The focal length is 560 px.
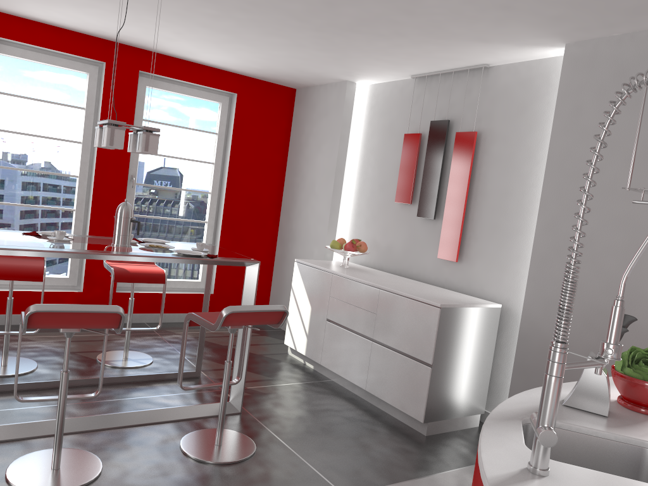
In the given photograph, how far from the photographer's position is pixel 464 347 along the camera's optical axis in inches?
148

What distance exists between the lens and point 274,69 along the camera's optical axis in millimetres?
5321

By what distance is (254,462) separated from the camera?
9.86 feet

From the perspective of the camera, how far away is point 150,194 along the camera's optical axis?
5.56 m

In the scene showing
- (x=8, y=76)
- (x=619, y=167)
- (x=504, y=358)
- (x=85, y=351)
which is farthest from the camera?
(x=8, y=76)

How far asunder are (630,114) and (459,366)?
1.85m

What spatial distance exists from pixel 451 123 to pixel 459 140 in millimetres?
233

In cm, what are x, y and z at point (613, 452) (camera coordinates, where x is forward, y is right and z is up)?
(163, 84, -61)

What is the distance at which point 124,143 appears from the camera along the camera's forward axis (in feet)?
17.2

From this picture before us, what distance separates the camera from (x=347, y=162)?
18.5ft

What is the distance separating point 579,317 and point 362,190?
2573 millimetres

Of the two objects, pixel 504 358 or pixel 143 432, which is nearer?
pixel 143 432

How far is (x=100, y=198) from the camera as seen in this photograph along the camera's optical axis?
5181mm

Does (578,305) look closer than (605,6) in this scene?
No

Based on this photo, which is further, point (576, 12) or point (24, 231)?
point (24, 231)

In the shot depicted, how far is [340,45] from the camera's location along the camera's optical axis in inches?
166

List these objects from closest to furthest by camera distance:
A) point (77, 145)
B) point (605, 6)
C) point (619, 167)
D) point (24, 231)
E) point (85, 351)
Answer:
point (605, 6), point (619, 167), point (24, 231), point (85, 351), point (77, 145)

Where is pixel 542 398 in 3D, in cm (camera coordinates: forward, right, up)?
(130, 50, -36)

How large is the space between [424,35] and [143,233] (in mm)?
3341

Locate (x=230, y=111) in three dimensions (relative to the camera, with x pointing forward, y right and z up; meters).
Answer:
(5.89, -0.98, 1.38)

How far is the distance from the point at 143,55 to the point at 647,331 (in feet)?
15.2

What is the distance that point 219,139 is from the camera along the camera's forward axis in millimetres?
5862

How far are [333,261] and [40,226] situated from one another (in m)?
2.67
